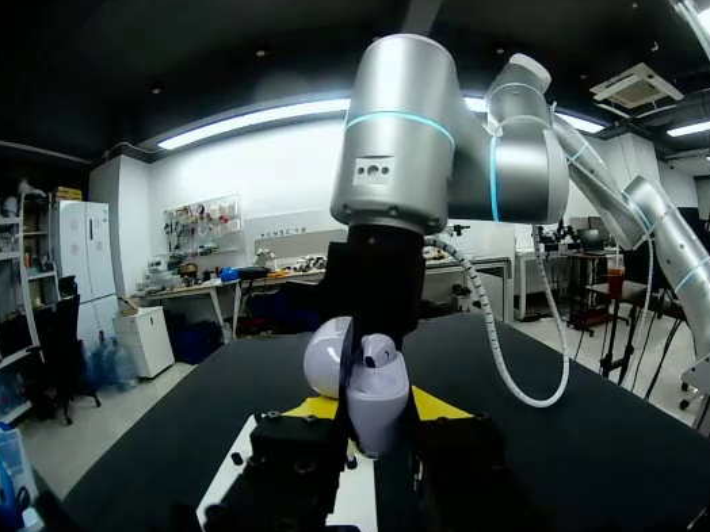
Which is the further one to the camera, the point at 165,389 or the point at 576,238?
the point at 576,238

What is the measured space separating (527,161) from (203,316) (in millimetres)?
3401

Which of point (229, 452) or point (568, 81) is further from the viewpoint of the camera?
point (568, 81)

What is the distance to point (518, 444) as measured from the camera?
21.4cm

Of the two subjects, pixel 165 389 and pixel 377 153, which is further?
pixel 165 389

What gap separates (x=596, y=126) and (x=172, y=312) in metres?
6.245

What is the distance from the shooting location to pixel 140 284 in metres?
2.758

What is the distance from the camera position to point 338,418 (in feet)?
0.299

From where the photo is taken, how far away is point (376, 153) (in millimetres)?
192

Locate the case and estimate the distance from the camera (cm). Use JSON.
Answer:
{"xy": [369, 395], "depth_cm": 9.8}

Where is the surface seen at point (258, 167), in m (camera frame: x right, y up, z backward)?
(-1.153, 1.166, -3.102)

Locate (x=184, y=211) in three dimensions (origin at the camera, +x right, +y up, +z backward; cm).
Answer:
(-215.3, 70.3, -311.1)

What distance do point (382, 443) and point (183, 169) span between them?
400.9 cm

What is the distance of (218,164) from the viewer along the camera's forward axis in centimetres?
310.5

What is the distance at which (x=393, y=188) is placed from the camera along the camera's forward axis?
188 millimetres

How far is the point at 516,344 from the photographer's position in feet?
1.517

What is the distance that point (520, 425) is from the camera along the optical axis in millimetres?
243

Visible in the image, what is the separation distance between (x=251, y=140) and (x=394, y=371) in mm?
3623
